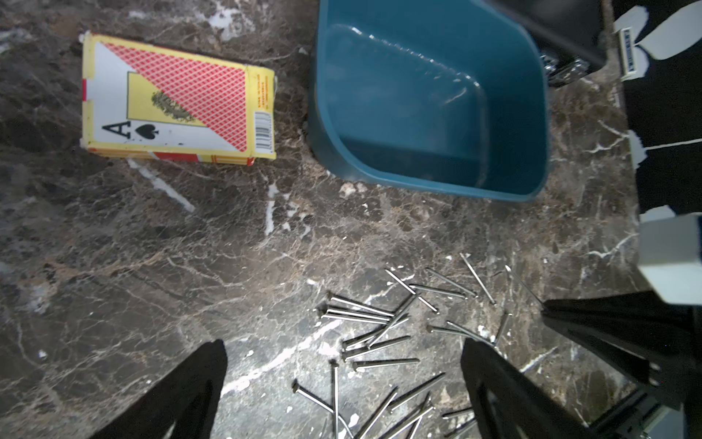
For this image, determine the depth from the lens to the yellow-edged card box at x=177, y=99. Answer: ~16.1 cm.
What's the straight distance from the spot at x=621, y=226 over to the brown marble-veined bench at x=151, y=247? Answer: ~67.4 cm.
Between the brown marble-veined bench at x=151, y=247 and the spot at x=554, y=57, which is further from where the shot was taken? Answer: The spot at x=554, y=57.
